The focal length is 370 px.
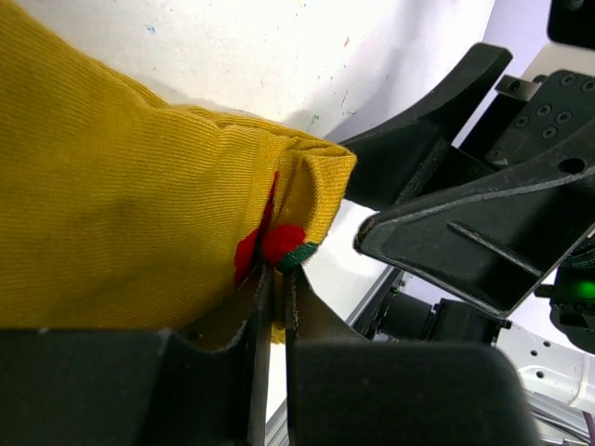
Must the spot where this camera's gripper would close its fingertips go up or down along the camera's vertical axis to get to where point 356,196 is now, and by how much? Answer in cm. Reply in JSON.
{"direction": "up", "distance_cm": 3.3}

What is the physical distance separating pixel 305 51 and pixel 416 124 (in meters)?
0.068

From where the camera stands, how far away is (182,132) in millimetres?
88

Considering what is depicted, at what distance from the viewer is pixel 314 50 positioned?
147 millimetres

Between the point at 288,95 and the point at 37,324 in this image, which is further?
the point at 288,95

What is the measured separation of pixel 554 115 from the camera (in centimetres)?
16.1

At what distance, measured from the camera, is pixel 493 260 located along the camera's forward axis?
15.3 cm

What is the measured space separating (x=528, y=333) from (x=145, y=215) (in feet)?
1.514

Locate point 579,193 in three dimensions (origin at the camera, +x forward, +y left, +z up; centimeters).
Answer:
(13.7, -10.8, 1.2)

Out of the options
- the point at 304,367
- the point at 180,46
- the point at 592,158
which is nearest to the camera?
the point at 304,367

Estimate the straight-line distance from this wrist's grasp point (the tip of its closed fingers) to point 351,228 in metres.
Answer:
0.138

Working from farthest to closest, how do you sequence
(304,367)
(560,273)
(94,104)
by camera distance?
(560,273), (94,104), (304,367)

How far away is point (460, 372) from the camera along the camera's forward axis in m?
0.032

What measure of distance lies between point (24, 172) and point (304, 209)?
0.287ft

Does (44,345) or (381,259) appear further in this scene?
(381,259)

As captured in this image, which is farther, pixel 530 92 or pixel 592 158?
pixel 530 92

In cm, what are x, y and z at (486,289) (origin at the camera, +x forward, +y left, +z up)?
(15.6, -8.2, -2.8)

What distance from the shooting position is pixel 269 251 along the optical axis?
0.442 ft

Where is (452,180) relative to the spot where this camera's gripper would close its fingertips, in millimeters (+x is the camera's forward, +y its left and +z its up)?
(43, -89, 41)

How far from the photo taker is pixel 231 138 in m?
0.104

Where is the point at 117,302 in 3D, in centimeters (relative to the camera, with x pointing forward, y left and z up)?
(9.1, 4.5, -1.9)

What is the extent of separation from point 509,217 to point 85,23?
5.84 inches

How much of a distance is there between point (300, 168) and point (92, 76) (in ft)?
0.252

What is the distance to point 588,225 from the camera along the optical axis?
0.443 feet

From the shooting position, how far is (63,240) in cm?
7.3

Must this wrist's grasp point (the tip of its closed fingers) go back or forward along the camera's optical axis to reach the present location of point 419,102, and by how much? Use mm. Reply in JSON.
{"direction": "forward", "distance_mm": 35}

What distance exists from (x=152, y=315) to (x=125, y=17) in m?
0.075
